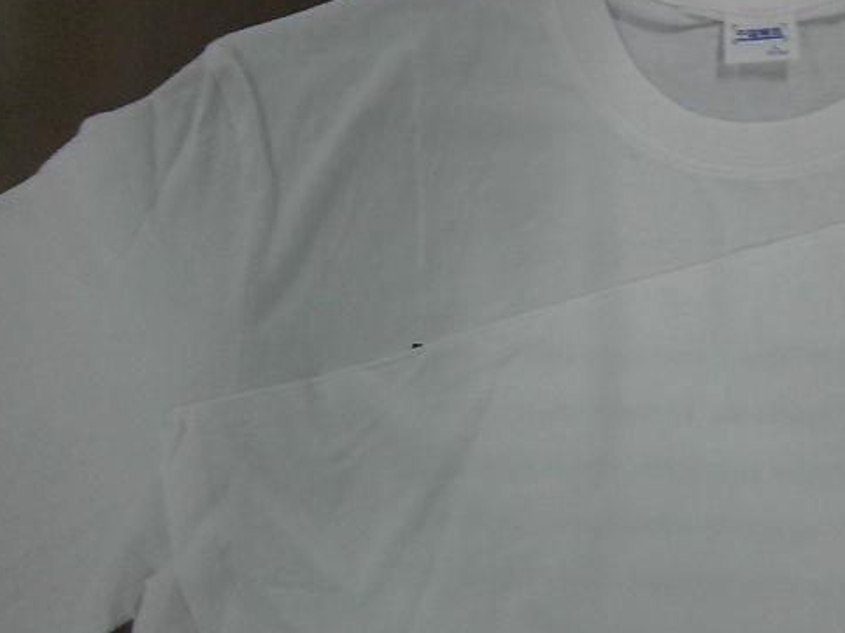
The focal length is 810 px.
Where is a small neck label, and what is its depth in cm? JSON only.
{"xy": [754, 39], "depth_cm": 34.8}
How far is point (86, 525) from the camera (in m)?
0.357
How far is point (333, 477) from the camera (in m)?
0.347
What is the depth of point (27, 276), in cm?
37.5
